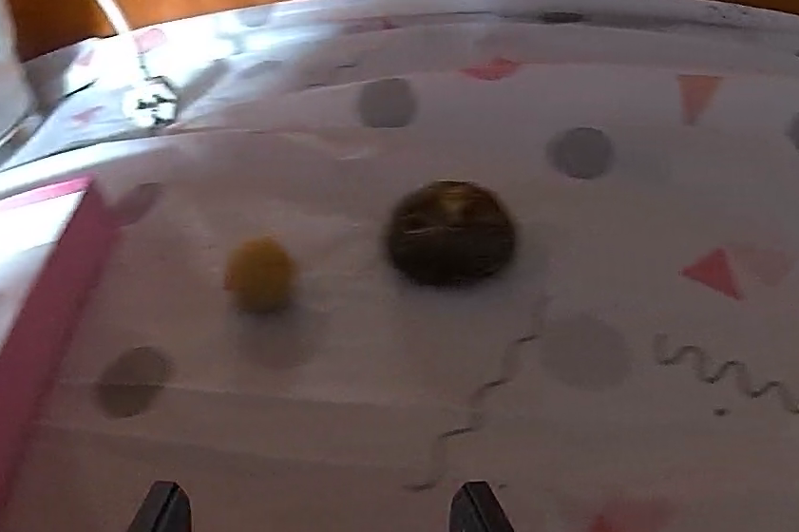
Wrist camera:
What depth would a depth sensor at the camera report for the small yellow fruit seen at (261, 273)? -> 20.6 cm.
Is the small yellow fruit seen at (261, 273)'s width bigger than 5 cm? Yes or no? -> No.
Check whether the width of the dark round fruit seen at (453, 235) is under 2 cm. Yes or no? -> No.
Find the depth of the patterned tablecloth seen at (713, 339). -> 16.8 cm.
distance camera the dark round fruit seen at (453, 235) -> 19.7 cm.
